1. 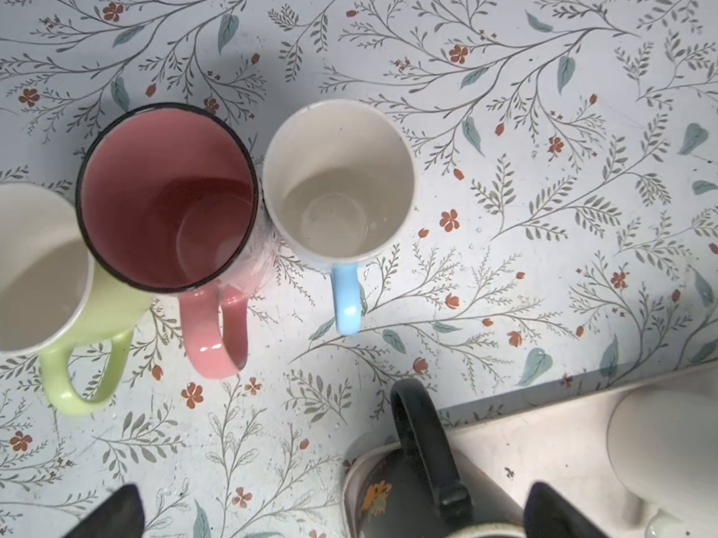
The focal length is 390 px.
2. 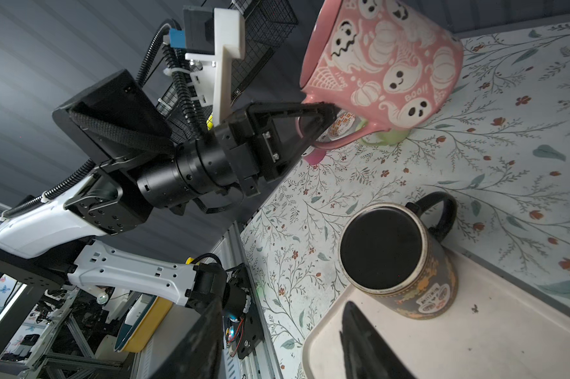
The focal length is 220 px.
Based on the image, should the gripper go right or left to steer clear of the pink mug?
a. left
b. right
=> a. left
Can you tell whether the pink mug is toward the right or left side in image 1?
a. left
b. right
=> a. left
